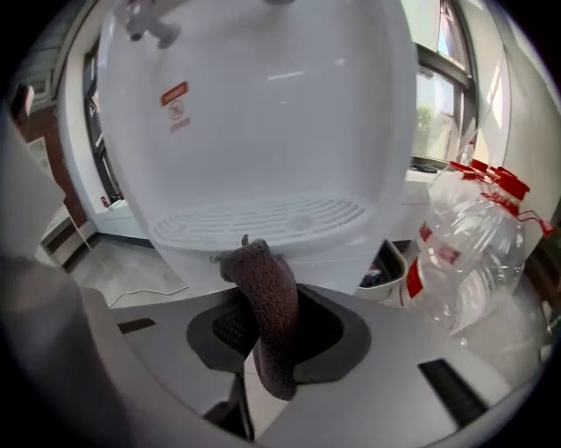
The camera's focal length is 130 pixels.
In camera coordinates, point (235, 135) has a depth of 9.8 centimetres.
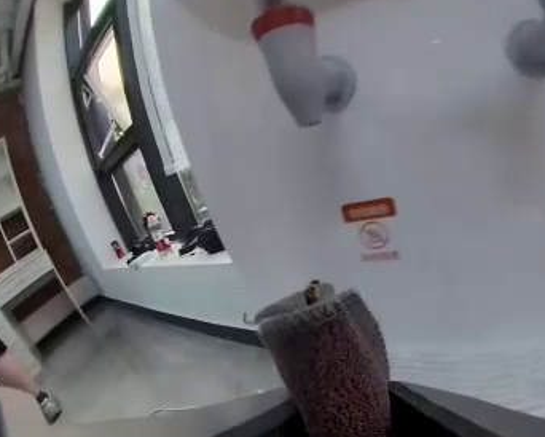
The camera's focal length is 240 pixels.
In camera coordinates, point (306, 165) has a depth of 15.6 centimetres.
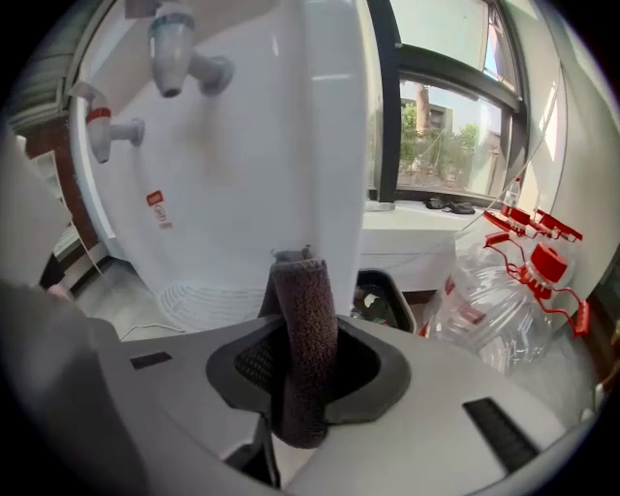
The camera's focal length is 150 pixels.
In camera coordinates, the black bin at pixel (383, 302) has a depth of 45.4 centimetres.
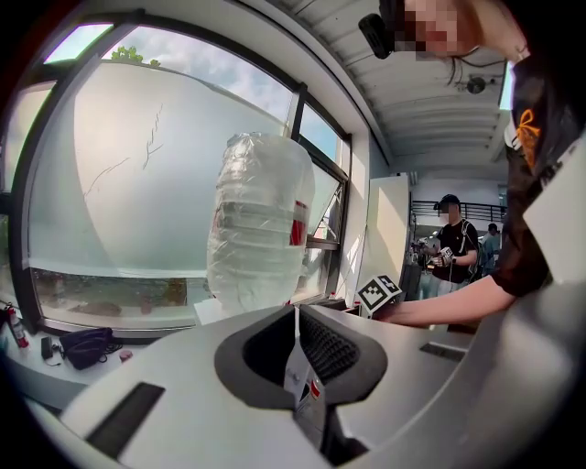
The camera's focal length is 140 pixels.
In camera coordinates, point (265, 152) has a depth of 25.8 centimetres.
